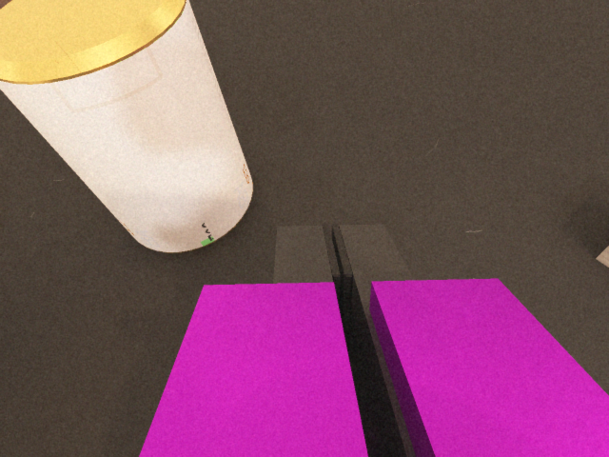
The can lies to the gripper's left.
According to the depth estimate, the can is 13.1 cm from the camera.
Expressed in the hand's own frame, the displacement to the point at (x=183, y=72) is 4.8 cm to the left, 4.7 cm up and 5.5 cm forward.
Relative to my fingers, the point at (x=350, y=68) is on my right.
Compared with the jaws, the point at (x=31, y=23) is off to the left.
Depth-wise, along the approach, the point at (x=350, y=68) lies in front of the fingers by 20.6 cm.
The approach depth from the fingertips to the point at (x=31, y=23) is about 5.6 cm.
